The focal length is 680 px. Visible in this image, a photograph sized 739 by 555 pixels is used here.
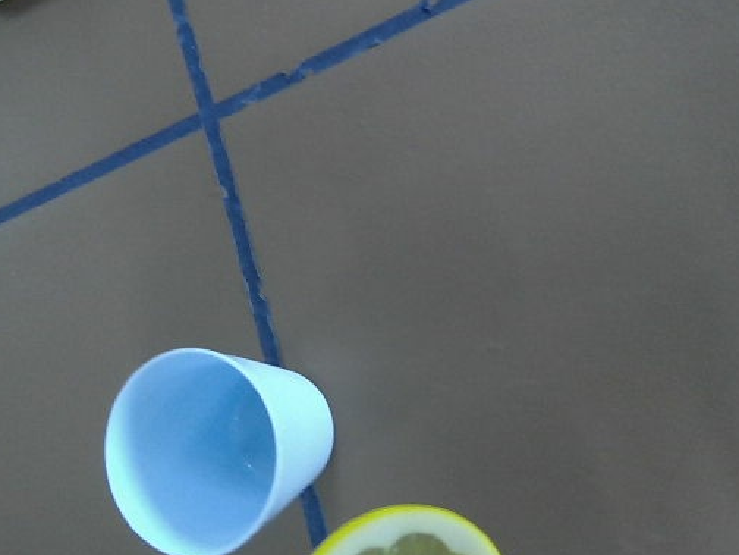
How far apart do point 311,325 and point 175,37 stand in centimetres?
18.5

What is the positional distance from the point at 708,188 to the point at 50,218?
0.346 m

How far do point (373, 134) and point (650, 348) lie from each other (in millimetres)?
160

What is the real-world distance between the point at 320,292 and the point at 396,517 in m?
0.191

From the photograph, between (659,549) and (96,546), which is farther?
(96,546)

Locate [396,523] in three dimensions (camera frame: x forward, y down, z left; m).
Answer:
(0.153, 0.055, -0.006)

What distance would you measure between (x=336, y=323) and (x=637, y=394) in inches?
5.39

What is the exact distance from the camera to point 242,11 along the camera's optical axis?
36.8cm

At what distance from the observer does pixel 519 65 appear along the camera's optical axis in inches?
12.49

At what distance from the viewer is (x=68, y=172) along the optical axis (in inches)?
15.45

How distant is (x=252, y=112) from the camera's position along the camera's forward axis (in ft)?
1.177

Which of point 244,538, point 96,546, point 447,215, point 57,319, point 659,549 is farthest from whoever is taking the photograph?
point 57,319

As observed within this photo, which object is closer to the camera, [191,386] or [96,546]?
[191,386]

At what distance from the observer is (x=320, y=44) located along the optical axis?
35.1 cm

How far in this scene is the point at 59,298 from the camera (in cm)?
38.5

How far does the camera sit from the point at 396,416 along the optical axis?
318mm

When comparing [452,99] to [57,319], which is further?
[57,319]

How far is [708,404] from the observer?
280mm

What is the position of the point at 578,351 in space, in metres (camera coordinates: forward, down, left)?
(0.297, 0.032, -0.090)

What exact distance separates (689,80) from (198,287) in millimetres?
253

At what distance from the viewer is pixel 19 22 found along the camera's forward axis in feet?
1.370

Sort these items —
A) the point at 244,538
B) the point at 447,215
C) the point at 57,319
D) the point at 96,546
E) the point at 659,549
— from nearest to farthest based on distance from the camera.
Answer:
the point at 244,538 → the point at 659,549 → the point at 447,215 → the point at 96,546 → the point at 57,319

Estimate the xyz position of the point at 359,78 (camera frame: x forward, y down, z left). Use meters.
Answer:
(0.342, -0.101, 0.005)
